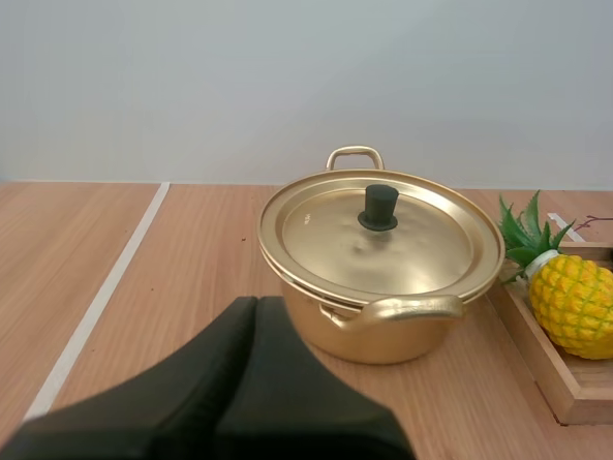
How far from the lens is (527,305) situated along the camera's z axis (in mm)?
300

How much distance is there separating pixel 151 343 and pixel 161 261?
97 millimetres

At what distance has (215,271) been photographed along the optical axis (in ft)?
1.166

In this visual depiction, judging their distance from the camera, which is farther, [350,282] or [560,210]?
[560,210]

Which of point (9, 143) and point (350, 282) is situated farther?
point (9, 143)

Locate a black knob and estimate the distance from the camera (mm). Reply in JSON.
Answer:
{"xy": [378, 206], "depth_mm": 271}

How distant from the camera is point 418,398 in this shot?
0.255 meters

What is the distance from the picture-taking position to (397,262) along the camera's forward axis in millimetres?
253

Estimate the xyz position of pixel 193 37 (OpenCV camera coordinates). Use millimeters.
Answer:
(-114, -194, 400)

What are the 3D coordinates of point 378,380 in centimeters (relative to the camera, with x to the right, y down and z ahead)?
(4.8, 9.9, 26.5)

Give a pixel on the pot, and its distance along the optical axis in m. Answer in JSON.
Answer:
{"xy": [378, 288], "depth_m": 0.237}

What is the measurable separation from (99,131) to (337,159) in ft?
0.897

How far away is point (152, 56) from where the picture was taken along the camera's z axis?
409 millimetres

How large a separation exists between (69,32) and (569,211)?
0.572m

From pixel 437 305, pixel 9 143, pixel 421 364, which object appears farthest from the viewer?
pixel 9 143

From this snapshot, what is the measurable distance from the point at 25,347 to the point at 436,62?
1.456 feet

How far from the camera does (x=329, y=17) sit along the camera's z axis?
1.289 ft

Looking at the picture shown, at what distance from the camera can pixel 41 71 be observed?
1.359ft

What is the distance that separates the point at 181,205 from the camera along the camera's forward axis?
1.472 ft
